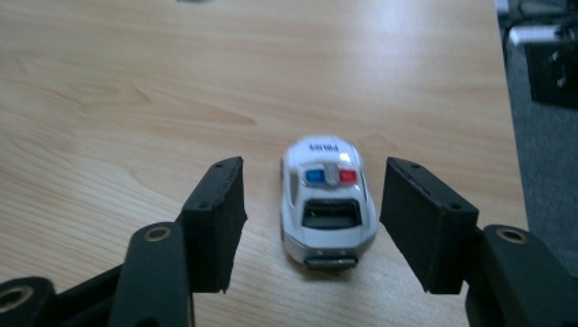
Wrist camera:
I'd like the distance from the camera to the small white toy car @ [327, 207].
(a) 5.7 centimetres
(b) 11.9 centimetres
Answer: b
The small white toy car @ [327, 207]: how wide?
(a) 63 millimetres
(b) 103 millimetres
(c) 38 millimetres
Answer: c
